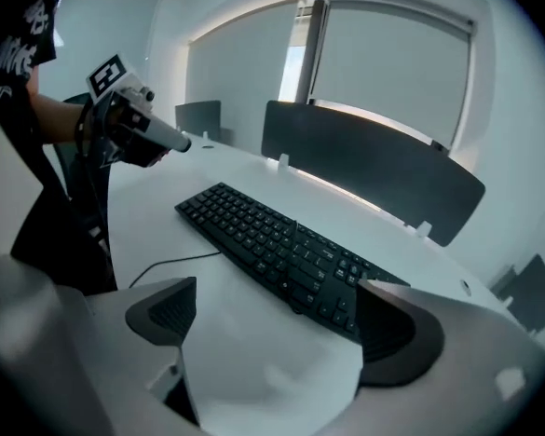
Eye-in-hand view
Tell me the distance from the viewpoint to the keyboard at (279, 248). Measure in mm. A rough figure will do. Don't use digits.
Two hundred five millimetres.
Need depth of the point at (372, 163) from the camera. Measure in mm. A rough figure will do. Don't use digits.
Three hundred thirty-nine millimetres.
Please tell me the depth of the point at (366, 163) as seen from the camera. Measure in mm. A rough figure will do. Don't use digits.
Three hundred fifty millimetres.
